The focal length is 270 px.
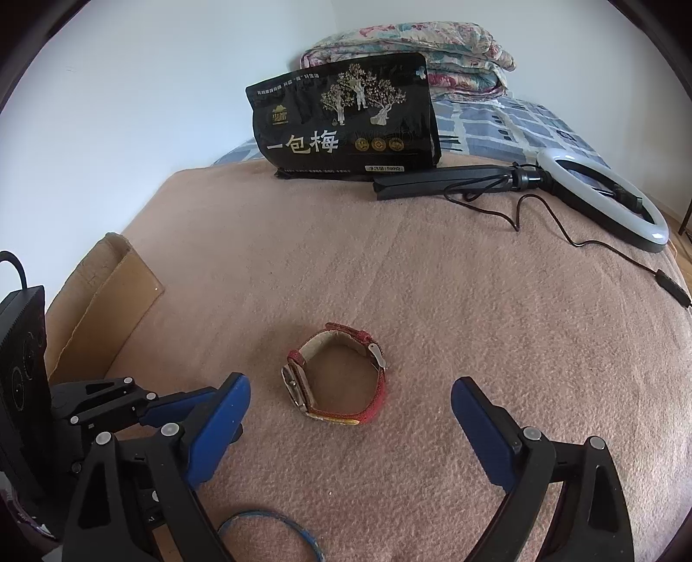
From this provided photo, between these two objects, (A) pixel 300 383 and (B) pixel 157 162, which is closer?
(A) pixel 300 383

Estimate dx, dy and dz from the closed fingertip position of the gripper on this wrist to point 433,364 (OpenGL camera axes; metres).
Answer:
(0.050, -0.001, -0.021)

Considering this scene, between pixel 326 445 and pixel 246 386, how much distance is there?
2.30 inches

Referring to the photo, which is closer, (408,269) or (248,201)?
(408,269)

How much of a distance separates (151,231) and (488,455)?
503mm

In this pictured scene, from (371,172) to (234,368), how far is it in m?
0.255

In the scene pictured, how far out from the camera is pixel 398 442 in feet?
0.413

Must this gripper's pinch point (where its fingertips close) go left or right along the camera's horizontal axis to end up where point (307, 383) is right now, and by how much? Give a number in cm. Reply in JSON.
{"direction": "left", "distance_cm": 2.4}

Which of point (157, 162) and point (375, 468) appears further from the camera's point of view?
point (157, 162)

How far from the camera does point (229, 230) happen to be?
286mm

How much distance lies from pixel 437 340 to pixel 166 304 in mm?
252

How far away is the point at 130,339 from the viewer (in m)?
0.207

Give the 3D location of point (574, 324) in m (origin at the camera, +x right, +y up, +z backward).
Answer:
(0.166, -0.017, -0.143)

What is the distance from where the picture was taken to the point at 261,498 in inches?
4.48

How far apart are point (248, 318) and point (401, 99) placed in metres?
0.255

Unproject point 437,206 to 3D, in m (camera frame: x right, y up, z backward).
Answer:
(0.091, 0.096, -0.247)

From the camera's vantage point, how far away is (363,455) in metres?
0.124

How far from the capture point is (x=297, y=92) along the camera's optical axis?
0.241 m

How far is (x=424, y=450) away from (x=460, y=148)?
17.67 inches

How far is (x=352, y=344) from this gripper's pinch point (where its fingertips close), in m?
0.031

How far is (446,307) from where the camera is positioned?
0.570ft

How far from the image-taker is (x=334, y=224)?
254 millimetres

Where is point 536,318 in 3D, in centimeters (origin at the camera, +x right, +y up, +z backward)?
(13.3, -1.2, -15.3)

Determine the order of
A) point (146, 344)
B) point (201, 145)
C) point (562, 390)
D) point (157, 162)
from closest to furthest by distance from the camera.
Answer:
point (562, 390), point (146, 344), point (157, 162), point (201, 145)

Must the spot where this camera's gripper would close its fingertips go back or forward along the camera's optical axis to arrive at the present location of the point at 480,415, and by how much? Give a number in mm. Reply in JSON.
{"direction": "back", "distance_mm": 49}

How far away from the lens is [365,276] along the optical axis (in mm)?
203

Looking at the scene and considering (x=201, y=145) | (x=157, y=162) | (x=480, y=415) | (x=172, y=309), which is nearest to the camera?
(x=480, y=415)
